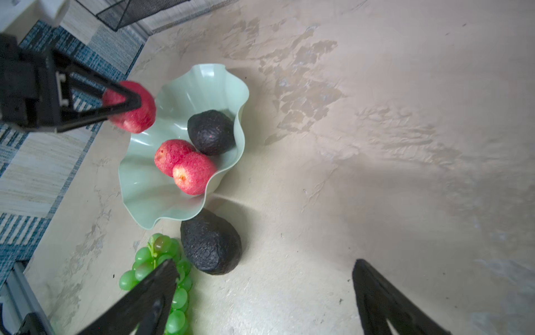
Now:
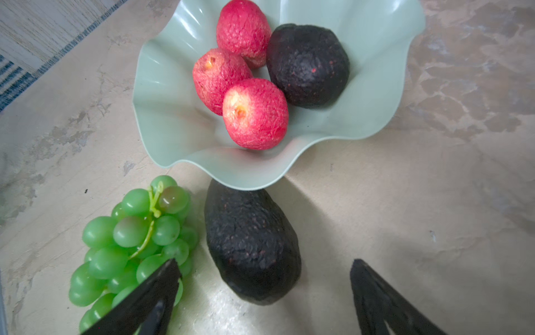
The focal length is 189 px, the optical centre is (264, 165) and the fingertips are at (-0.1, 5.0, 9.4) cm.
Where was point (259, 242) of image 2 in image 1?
[206, 239]
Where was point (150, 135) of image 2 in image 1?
[139, 214]
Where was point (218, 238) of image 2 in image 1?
[188, 249]
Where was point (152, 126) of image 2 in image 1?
[140, 209]
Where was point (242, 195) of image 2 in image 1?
[195, 221]
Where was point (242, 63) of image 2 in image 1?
[180, 147]
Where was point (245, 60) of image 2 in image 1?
[182, 142]
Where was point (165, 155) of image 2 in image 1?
[150, 221]
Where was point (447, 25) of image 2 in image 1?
[285, 68]
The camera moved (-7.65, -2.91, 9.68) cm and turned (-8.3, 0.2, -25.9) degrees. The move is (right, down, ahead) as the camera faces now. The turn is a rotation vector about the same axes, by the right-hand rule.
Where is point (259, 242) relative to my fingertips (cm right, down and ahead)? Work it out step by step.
Match in image 1: (206, 239)
Lens distortion: small
Corrected for the turn = (206, 239) rotated by (8.3, -0.2, 25.9) degrees = (188, 179)
Parallax in x = 188 - 259 = -71 px
Pixels from centre = 188 - 264 = -76 px
Depth = (focal length * move right - pixels from centre * move ahead) / parallax = (189 * (-7.65) - (-76) * 9.68) / (-71) = (-1445.85 - (-735.68)) / (-71) = -710.17 / (-71) = 10.0 cm
Right of the camera ≈ -0.3 cm
Down from the camera ≈ 3.9 cm
Offset = (right, down, depth) - fingertips = (-0.3, 3.9, 10.0) - (-0.1, 5.0, 9.4) = (-0.2, -1.1, 0.6) cm
If I closed now, would that point be between the fingertips? maybe
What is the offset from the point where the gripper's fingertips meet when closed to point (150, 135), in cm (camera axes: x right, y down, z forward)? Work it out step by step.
Match in image 1: (139, 214)
Lens distortion: small
Corrected for the turn = (139, 214) rotated by (8.3, -0.2, 25.9) degrees = (136, 128)
Parallax in x = 136 - 150 = -14 px
Pixels from centre = 136 - 264 = -128 px
Depth = (focal length * move right - pixels from centre * move ahead) / parallax = (189 * (-7.65) - (-128) * 9.68) / (-14) = (-1445.85 - (-1239.04)) / (-14) = -206.81 / (-14) = 14.8 cm
Right of the camera ≈ -9.0 cm
Down from the camera ≈ -2.2 cm
Offset = (right, down, depth) - fingertips = (-9.0, -2.2, 14.8) - (-0.1, 5.0, 9.4) = (-8.9, -7.2, 5.4) cm
If I closed now, would that point be between the fingertips? no
